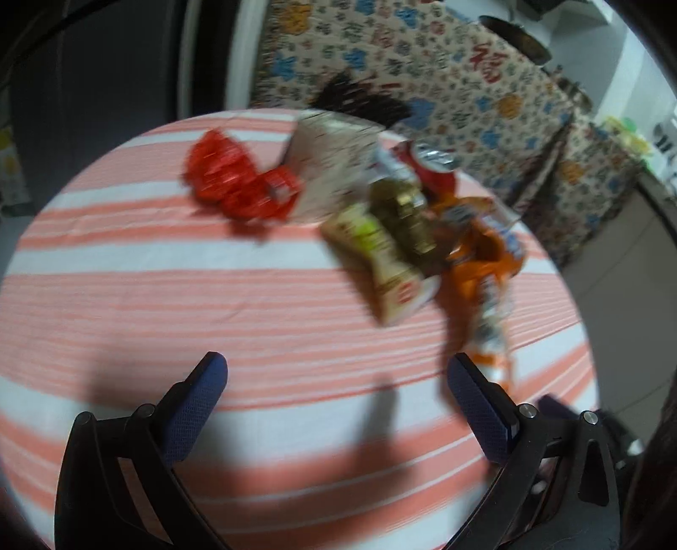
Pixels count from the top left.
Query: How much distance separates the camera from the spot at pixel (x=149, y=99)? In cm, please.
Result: roughly 46.8 cm
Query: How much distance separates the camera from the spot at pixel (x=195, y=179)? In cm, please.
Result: roughly 20.1 cm
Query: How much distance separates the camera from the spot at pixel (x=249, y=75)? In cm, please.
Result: roughly 47.0 cm
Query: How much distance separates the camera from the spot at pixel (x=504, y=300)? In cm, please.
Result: roughly 15.8 cm
